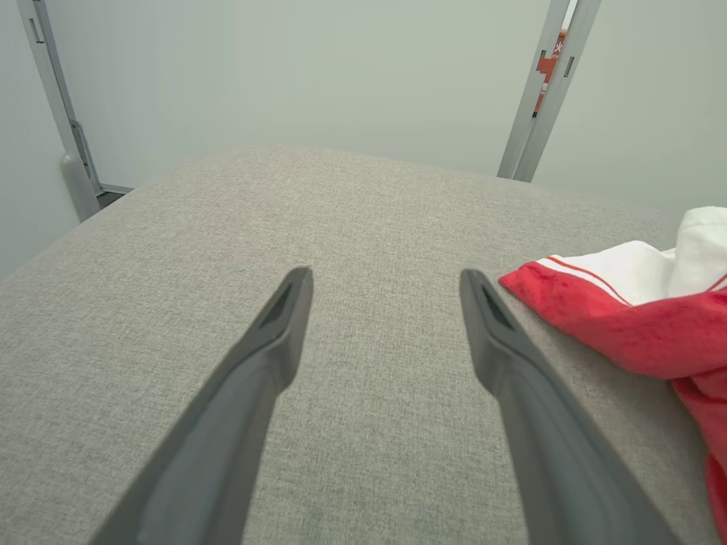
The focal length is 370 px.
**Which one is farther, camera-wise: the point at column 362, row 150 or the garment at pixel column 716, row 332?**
point at column 362, row 150

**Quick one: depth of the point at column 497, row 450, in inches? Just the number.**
7.4

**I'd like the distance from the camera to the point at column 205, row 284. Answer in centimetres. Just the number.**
25.4

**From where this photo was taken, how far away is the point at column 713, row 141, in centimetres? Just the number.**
67.1

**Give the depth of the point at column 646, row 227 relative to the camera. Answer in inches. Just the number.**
15.1

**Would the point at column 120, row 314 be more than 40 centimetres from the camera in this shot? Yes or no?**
No

